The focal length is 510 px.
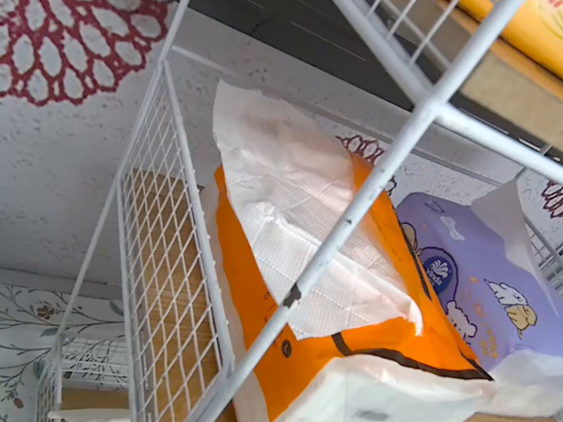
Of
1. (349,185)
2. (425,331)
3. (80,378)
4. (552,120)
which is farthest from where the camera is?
(80,378)

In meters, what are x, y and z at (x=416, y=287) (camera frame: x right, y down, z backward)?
(0.061, 0.034, -0.230)

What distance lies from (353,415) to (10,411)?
0.36 m

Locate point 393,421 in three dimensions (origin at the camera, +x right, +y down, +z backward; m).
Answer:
(0.045, 0.080, -0.197)

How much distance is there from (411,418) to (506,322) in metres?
0.11

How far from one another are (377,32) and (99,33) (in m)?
0.36

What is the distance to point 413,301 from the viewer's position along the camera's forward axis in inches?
7.83

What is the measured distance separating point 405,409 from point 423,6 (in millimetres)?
137

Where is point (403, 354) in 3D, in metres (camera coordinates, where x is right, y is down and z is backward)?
(0.046, 0.052, -0.188)

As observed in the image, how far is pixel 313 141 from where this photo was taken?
0.886ft

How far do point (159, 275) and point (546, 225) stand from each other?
2.260ft

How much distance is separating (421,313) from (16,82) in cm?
38.4

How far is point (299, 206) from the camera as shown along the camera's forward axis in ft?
0.76

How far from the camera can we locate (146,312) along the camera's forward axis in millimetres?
235

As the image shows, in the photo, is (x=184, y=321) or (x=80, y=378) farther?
(x=80, y=378)

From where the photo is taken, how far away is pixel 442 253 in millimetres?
326

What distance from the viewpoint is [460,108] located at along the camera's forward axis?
106 millimetres

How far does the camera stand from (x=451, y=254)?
0.32m

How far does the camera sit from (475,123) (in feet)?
0.35

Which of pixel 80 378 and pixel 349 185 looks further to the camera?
pixel 80 378

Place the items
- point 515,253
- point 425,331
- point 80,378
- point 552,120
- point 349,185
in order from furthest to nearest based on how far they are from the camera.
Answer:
point 80,378 > point 515,253 > point 349,185 > point 425,331 > point 552,120

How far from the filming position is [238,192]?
0.694 ft

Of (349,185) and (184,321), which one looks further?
(349,185)
